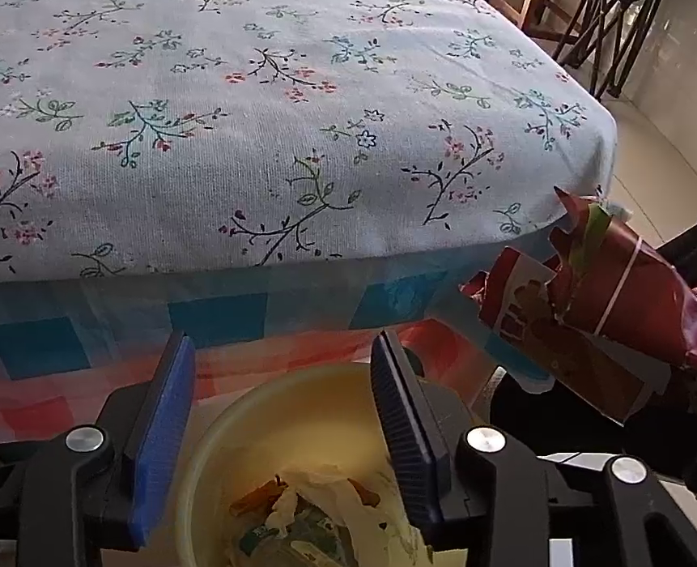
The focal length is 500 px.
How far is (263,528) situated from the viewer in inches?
17.34

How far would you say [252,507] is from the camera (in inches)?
18.22

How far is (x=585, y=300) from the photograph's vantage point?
0.114 metres

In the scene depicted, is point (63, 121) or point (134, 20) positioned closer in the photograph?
point (63, 121)

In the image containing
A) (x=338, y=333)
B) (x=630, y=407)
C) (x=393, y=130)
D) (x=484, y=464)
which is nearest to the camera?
(x=484, y=464)

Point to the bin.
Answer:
(218, 566)

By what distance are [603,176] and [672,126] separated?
4.226 feet

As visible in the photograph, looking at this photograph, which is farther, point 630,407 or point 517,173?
point 517,173

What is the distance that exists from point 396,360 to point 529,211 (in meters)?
0.175

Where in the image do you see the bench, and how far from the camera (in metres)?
(161, 81), 0.213 metres

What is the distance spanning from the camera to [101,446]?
0.071 m

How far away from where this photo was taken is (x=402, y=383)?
0.333ft

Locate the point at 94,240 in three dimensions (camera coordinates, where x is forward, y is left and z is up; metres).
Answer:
(0.181, 0.101, 0.016)

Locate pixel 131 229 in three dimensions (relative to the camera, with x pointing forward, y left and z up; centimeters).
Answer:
(18.5, 8.6, 2.0)

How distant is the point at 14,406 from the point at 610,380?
0.351 meters

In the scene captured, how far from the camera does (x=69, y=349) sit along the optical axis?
0.846ft

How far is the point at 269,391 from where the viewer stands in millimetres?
326

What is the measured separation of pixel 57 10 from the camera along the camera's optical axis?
25.0cm

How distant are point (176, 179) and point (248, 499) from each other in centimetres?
38.5
